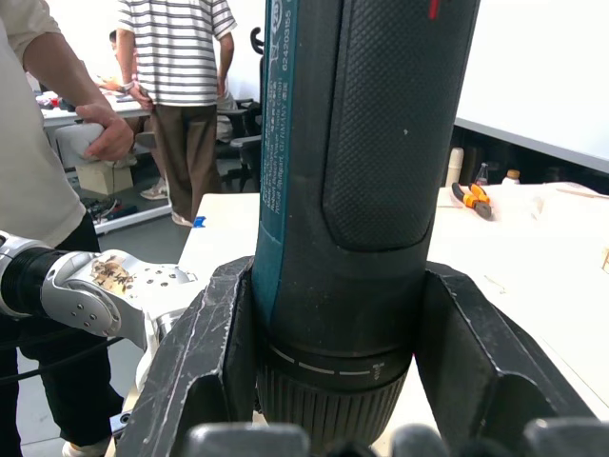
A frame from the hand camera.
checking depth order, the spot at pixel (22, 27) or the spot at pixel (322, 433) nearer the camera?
the spot at pixel (322, 433)
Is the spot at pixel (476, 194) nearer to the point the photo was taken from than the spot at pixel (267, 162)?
no
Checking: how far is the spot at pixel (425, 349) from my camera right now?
80 mm
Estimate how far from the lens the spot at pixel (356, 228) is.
64 mm
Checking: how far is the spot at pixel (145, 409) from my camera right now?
55 mm
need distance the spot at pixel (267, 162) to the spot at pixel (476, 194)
670 mm
